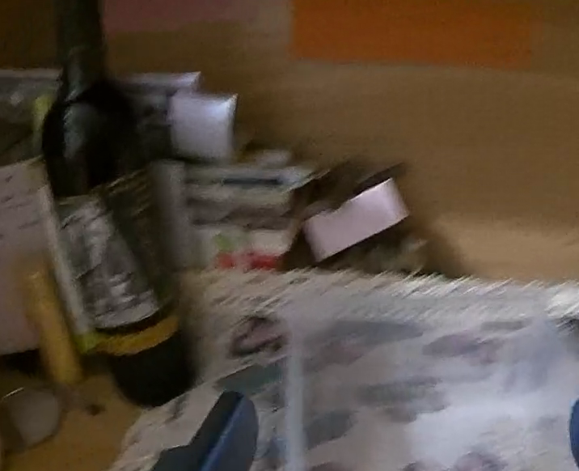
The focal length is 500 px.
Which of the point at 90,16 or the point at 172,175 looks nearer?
the point at 90,16

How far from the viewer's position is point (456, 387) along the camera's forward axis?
31.9 cm

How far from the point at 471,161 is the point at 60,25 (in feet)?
1.168

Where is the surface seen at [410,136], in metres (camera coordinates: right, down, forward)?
(0.105, -0.089, 0.429)

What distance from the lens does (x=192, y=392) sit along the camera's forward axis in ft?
1.099

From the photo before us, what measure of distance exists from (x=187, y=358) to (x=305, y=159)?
0.207 metres

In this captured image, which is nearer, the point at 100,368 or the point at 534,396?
the point at 534,396

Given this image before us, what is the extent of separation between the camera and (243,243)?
14.37 inches

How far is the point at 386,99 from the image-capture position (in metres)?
0.419

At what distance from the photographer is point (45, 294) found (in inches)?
13.14

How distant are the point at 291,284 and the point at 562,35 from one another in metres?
0.317

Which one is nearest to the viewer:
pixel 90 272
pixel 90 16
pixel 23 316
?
pixel 90 16

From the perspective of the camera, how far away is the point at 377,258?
1.283 feet

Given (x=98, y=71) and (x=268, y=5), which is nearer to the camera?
(x=98, y=71)

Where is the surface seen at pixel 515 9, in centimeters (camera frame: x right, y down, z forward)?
(18.2, -20.0, 36.4)

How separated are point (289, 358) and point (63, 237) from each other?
0.516ft

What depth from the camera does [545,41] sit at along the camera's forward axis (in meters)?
0.371

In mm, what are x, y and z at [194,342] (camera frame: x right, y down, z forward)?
(-74, 79, 368)

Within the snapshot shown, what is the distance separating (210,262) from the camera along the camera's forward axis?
1.224 ft

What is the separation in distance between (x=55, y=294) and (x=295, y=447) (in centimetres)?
23.0

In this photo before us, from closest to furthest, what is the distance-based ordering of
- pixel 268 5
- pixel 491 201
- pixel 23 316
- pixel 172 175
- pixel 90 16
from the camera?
1. pixel 90 16
2. pixel 172 175
3. pixel 23 316
4. pixel 268 5
5. pixel 491 201

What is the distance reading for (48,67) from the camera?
43.9cm

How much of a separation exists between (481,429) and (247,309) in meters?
0.193
